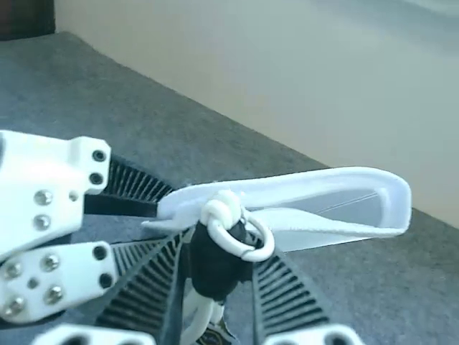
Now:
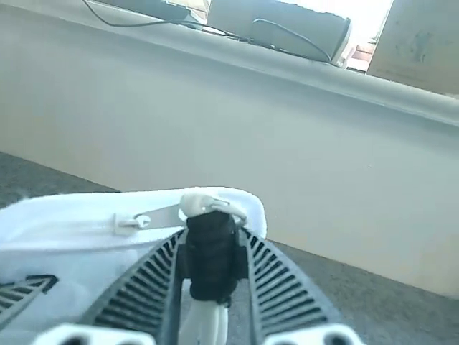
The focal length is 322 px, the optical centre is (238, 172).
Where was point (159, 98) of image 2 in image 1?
[300, 29]
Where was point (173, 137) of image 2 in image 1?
[308, 72]
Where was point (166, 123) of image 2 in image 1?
[303, 57]
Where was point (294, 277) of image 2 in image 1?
on the gripper
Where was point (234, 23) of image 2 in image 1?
out of view
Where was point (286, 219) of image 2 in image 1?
[417, 175]
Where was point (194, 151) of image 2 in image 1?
[328, 89]
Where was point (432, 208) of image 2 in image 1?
out of view
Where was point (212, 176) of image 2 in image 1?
[342, 118]
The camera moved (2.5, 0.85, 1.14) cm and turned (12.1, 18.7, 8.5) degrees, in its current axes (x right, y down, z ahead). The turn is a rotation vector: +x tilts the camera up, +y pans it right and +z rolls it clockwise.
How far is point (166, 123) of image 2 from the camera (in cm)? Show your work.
Same point in image 1: (303, 57)
Lens distortion: small
With the camera's turn undone = (303, 57) rotated by (-12.1, -18.7, -8.5) degrees = (184, 130)
Disparity in x = 184 − 166 = 18 px
Pixels from centre = 184 − 238 = -54 px
Depth = (focal length × move right − pixels from centre × move ahead) / disparity = (322 × 2.5 − (-54) × 1.14) / 18 = (805 − (-61.56)) / 18 = 866.56 / 18 = 48.1 cm
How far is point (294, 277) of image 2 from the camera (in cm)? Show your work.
Same point in image 1: it moves with the camera, so can't triangulate
Estimated depth ≈ 9.8 cm
